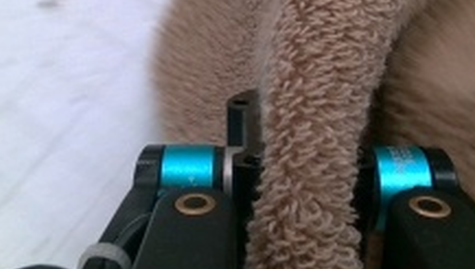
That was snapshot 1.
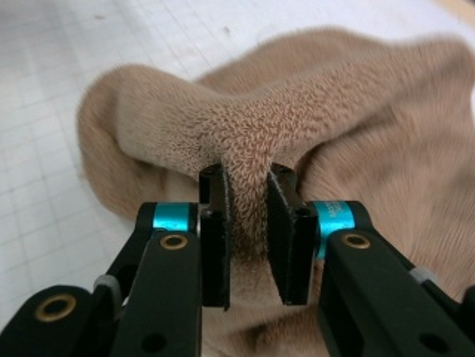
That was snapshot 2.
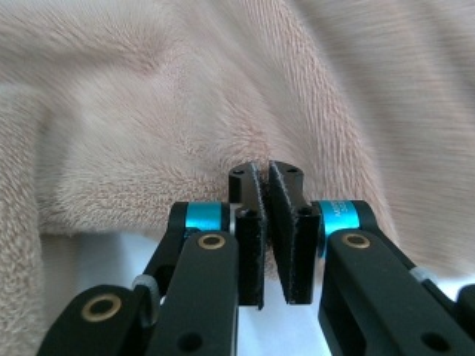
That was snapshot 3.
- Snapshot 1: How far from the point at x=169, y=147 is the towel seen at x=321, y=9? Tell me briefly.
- Just about 3.8 centimetres.
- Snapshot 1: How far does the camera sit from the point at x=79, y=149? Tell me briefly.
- Roughly 14.9 centimetres.
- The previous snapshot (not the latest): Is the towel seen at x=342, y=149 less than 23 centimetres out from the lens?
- Yes
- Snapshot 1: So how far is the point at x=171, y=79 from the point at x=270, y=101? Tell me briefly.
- Close to 7.2 centimetres.
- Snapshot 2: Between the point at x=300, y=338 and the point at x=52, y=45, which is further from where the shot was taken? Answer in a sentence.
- My answer is the point at x=52, y=45.
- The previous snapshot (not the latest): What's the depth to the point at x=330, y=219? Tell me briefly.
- Around 8.2 centimetres.
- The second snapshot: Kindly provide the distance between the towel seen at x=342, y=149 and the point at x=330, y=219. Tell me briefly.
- Roughly 8.4 centimetres in a straight line.
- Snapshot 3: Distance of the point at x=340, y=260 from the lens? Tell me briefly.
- About 6.7 centimetres from the camera.
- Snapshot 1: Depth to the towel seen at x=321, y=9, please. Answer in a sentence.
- The depth is 8.4 centimetres.
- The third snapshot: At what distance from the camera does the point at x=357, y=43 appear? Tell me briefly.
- Roughly 17.4 centimetres.
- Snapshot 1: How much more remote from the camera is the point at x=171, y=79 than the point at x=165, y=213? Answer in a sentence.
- The point at x=171, y=79 is farther by 7.9 centimetres.
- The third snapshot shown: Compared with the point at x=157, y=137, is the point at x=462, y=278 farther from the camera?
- No
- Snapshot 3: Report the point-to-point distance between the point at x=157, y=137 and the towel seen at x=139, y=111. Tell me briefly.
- Straight line: 2.1 centimetres.
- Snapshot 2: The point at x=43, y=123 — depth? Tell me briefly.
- Roughly 25.2 centimetres from the viewpoint.
